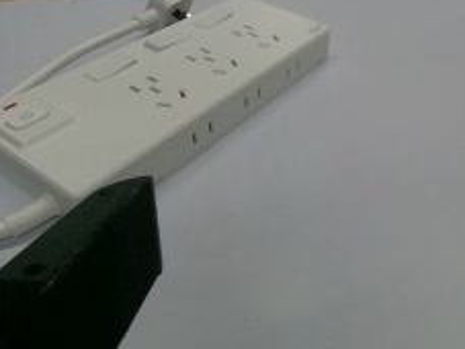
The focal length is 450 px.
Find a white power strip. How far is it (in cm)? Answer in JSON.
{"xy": [111, 122], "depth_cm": 22.5}
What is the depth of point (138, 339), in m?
0.171
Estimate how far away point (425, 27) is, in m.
0.394
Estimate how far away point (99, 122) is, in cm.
22.4
